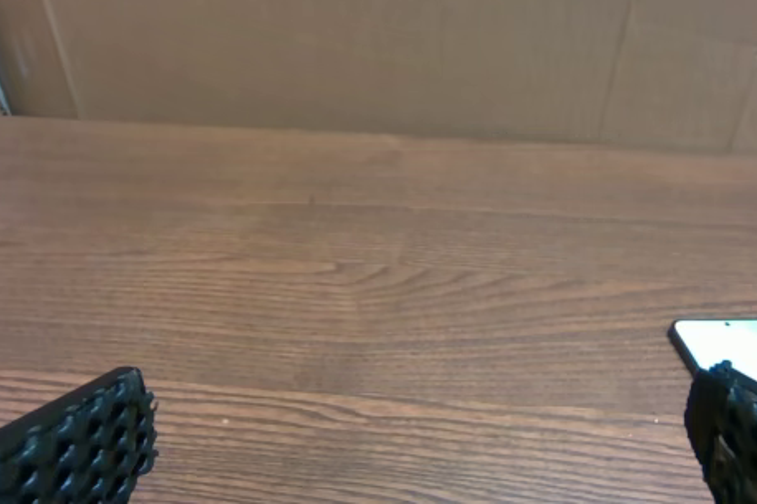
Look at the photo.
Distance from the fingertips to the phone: 32.1 cm.
